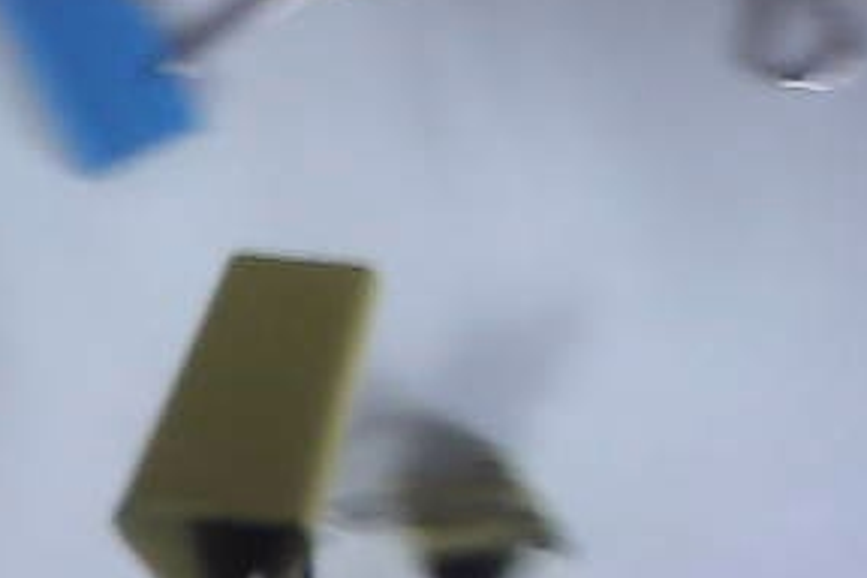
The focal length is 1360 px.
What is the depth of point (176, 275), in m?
0.165
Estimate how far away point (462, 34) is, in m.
0.169
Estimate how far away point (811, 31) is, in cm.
17.7
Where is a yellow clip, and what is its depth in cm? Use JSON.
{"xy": [224, 504], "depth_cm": 8.0}
